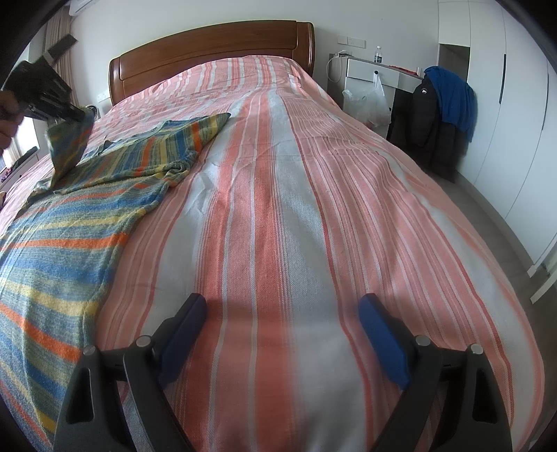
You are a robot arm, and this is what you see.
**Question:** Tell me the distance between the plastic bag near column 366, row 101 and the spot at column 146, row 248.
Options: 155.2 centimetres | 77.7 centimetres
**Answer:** 155.2 centimetres

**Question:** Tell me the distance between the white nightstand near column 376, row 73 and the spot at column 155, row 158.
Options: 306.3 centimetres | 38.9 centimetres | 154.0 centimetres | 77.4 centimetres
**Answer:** 154.0 centimetres

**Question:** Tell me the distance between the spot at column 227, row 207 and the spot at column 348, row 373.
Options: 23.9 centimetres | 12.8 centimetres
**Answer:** 12.8 centimetres

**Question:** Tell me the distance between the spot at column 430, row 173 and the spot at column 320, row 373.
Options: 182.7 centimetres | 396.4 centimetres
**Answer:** 182.7 centimetres

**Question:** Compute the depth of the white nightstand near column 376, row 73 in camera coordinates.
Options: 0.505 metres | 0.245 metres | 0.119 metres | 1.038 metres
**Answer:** 1.038 metres

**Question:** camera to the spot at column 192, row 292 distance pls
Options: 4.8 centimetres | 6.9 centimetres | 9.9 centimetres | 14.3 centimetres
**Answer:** 9.9 centimetres

